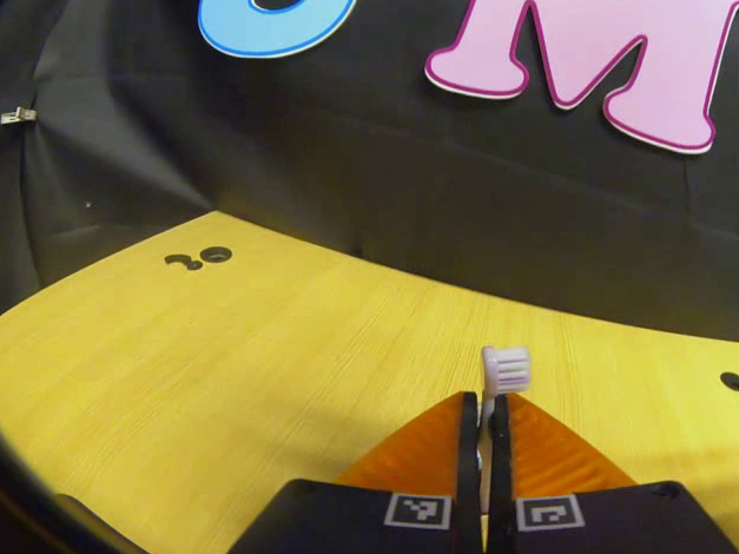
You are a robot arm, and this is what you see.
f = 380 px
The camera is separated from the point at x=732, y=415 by 29 cm.
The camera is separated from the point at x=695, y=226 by 35 cm.
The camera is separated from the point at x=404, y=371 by 40 cm.
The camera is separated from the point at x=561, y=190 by 41 cm.
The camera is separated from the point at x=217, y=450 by 28 cm.
